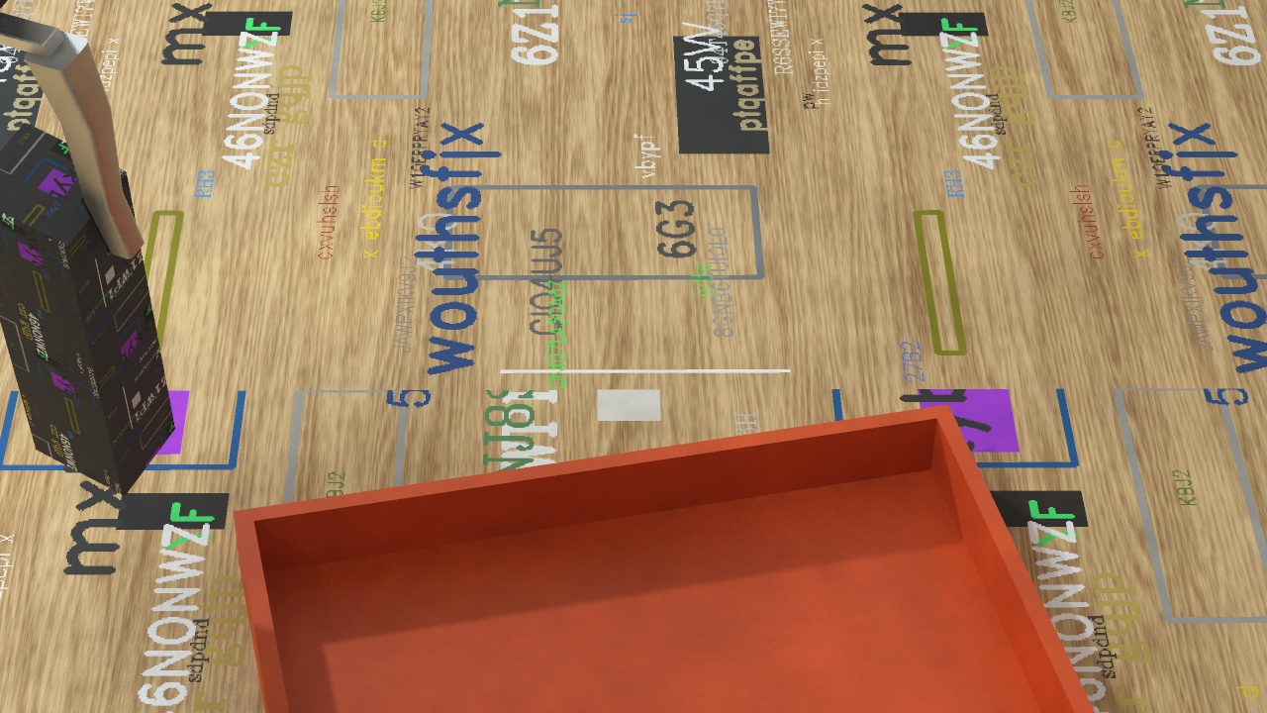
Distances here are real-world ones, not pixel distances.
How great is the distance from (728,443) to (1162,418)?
211 millimetres

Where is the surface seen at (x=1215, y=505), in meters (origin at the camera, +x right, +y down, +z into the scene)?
(0.255, 0.065, 1.213)

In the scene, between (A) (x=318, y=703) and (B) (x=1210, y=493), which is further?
(B) (x=1210, y=493)

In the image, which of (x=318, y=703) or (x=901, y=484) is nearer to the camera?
(x=318, y=703)

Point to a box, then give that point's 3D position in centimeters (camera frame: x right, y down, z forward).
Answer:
(76, 321), at (-20.1, -1.3, 99.5)

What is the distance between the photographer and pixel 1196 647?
1.149 meters

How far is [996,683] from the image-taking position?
3.700 ft

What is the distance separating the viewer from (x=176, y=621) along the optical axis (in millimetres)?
1152

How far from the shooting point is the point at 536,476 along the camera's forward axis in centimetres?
117.2

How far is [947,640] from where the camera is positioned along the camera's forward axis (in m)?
1.146

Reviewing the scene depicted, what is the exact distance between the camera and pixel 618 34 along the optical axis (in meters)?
1.481

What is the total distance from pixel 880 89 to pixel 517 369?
0.290 meters

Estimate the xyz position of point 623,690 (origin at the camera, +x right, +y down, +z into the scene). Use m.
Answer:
(-0.004, 0.136, 1.122)

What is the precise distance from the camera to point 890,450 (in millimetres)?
1209

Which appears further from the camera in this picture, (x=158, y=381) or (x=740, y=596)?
(x=740, y=596)

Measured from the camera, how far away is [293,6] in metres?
1.496

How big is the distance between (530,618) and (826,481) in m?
0.152

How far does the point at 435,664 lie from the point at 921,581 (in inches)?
8.24
